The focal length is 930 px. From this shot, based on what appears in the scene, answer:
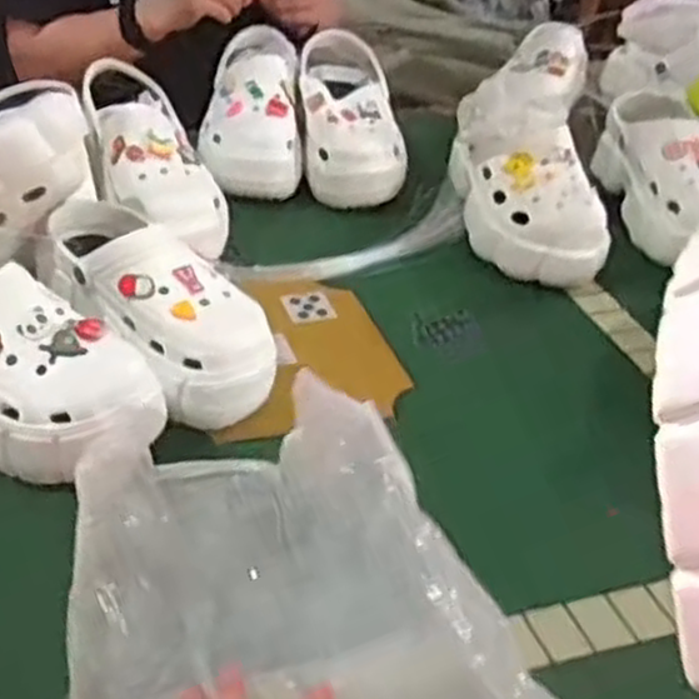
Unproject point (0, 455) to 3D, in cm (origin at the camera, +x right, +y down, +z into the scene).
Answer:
(-24.9, 7.6, 63.8)

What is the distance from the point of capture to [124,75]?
95.4cm

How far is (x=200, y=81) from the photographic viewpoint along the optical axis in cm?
116.3

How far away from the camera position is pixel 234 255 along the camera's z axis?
37.15 inches

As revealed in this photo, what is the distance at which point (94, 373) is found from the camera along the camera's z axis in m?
0.638

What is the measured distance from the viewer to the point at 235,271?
895 mm

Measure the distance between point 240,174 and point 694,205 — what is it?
470 mm

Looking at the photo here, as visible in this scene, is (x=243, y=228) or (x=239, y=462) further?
(x=243, y=228)

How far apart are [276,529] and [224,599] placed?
75mm

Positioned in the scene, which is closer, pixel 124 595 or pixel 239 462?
pixel 124 595

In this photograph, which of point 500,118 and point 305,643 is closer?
point 305,643

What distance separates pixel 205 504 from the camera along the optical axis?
2.090 ft

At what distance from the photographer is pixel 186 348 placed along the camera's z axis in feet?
2.247

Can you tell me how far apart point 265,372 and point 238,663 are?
0.242 m

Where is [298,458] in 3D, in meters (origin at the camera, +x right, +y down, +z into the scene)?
(-0.036, 0.075, 0.630)

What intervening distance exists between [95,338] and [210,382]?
9.0cm

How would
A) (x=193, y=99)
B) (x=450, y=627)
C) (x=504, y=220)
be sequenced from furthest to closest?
(x=193, y=99), (x=504, y=220), (x=450, y=627)

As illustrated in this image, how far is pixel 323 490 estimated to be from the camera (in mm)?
625

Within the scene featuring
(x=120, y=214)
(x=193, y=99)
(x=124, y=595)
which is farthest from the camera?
(x=193, y=99)

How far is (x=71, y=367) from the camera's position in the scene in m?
0.635

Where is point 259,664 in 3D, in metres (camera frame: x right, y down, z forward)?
(-0.054, 0.187, 0.535)

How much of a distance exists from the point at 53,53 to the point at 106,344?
659mm

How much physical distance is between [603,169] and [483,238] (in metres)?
0.279
